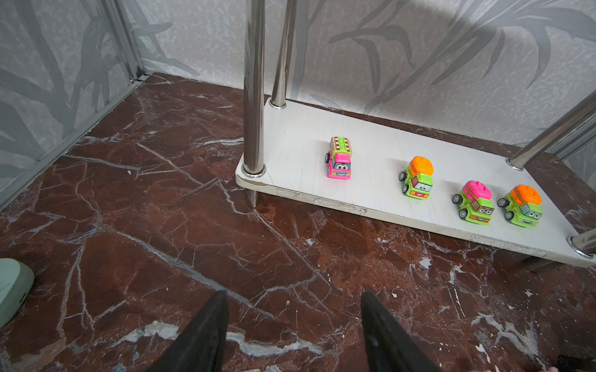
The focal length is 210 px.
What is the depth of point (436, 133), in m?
0.551
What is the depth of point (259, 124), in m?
0.217
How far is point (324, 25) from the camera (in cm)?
45.2
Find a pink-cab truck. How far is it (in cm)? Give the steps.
Pixel: (338, 157)
Edges: (337, 178), (339, 136)
Apparent size = √((339 - 337)² + (178 - 136)²) = 42 px
Physical size ≈ 5.4 cm
Depth = focal length · physical size / apparent size = 210 · 5.4 / 42 = 27.0 cm
